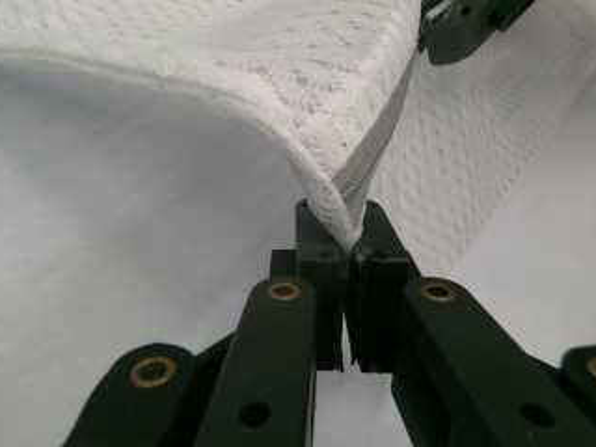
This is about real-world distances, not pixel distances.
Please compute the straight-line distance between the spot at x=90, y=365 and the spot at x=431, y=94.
165 mm
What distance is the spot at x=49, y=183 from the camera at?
114 mm
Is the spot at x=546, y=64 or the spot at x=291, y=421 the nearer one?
the spot at x=291, y=421
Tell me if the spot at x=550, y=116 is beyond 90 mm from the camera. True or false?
true
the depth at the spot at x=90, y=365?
104 mm
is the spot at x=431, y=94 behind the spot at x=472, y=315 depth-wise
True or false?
true
